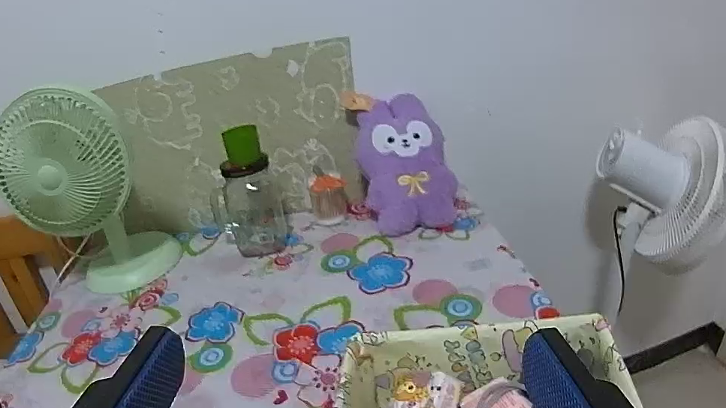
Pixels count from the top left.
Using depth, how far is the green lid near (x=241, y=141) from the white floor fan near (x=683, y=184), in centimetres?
about 71.1 cm

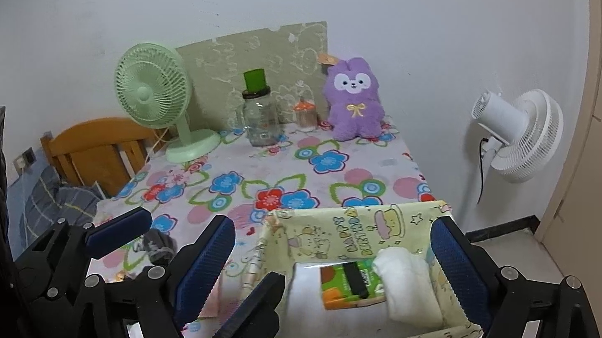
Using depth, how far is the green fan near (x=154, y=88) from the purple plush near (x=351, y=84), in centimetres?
about 46.6 cm

